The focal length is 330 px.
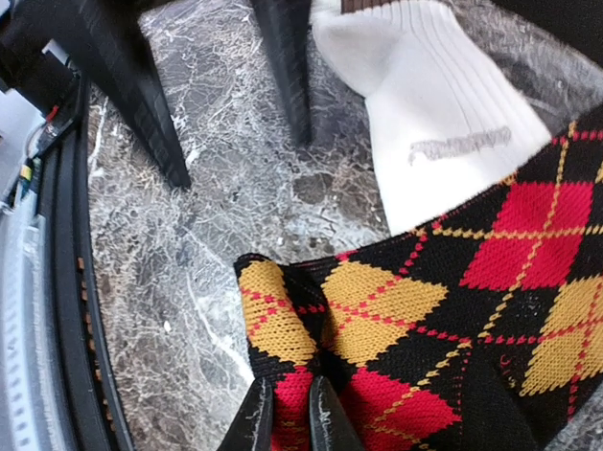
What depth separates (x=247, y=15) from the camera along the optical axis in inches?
9.35

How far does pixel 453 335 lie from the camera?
0.280 ft

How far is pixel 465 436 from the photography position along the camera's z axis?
70 mm

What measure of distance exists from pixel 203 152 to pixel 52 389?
0.554 feet

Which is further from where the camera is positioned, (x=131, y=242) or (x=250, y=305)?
(x=131, y=242)

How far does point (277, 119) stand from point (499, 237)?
122 millimetres

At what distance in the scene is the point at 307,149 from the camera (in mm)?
148

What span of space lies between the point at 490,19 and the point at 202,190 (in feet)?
0.65

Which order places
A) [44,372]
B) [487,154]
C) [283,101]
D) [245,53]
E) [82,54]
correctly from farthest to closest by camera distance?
1. [245,53]
2. [44,372]
3. [487,154]
4. [283,101]
5. [82,54]

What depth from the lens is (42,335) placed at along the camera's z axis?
0.16m

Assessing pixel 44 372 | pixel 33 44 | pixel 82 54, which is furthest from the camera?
pixel 33 44

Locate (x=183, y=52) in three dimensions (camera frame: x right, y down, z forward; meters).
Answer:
(-0.102, -0.152, 0.247)

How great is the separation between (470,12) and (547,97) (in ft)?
0.27

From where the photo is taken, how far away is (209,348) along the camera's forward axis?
0.12 m

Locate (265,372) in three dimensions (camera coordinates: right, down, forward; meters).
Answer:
(-0.010, 0.040, 0.084)

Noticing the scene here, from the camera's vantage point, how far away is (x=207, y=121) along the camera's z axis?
18.5cm

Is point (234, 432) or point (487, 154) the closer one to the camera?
point (234, 432)

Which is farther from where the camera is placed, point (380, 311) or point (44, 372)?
point (44, 372)

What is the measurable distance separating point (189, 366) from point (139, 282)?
0.176 ft

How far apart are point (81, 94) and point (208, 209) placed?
0.28 meters

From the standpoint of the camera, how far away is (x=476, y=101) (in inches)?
4.81

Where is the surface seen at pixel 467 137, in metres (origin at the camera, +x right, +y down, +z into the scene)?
(0.068, -0.036, 0.119)

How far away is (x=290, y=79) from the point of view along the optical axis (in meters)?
0.08
